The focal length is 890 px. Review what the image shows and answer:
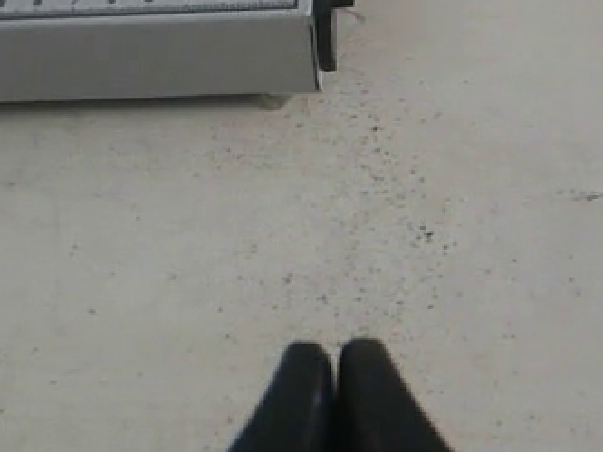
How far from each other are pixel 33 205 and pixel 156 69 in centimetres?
5.1

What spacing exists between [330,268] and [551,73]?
90 mm

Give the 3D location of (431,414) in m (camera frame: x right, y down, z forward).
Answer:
(0.030, 0.043, 0.207)

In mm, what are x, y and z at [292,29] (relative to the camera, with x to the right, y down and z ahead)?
(-2, -52, 233)

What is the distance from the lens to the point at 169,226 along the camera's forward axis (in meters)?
0.243

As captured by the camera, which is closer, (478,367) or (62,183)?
(478,367)

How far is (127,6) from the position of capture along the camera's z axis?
23.5cm

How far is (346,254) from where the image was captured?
0.762 feet

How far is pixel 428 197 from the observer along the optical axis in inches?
9.39

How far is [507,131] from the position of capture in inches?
9.75

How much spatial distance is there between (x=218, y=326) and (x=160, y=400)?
22 millimetres

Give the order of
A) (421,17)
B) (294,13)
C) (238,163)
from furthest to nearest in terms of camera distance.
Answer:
(421,17)
(238,163)
(294,13)

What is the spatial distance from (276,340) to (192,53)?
0.267ft

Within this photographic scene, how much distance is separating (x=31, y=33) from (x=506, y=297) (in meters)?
0.141

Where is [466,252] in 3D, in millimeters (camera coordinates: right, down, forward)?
(42, 7, 228)

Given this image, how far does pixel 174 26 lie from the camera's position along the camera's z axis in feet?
0.767

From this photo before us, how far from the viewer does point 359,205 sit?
24.0cm

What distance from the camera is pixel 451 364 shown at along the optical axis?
0.213m

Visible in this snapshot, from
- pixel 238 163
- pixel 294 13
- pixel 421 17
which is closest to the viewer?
pixel 294 13

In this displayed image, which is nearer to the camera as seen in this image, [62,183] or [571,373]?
[571,373]

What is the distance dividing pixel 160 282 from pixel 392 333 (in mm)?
61

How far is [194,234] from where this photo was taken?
24.0cm

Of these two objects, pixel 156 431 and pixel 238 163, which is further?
pixel 238 163
